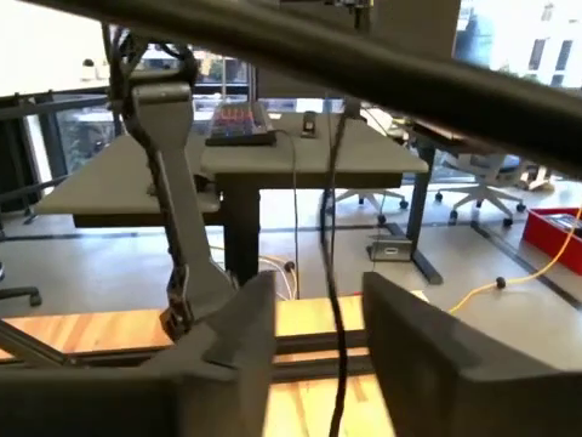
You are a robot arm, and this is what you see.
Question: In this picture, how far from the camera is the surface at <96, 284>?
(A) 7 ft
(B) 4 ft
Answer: A

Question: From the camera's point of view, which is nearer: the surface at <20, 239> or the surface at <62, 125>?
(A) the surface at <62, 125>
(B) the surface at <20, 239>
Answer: B

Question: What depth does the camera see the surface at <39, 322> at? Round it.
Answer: 2 ft

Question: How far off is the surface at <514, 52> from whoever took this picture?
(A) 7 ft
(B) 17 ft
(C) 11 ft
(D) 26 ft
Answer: C

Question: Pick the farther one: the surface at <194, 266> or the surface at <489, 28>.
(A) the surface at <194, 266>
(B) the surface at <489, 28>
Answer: B

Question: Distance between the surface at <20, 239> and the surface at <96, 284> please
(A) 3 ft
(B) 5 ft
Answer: A

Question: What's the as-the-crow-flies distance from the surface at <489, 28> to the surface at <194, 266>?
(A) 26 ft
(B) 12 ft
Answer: B

